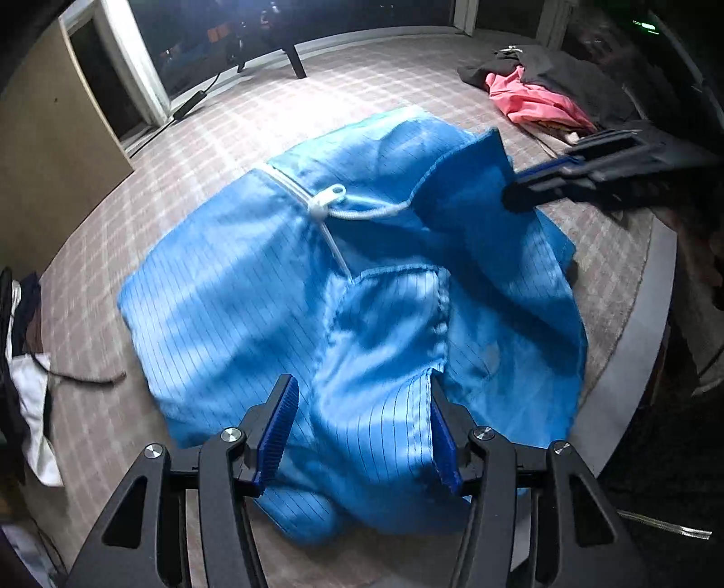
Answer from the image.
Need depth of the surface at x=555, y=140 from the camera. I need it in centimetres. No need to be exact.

25

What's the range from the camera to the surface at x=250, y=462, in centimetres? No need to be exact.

7

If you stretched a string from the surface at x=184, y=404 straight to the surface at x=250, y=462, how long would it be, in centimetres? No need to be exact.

9

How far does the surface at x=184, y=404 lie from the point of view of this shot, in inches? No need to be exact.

5

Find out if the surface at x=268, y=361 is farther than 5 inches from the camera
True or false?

True.

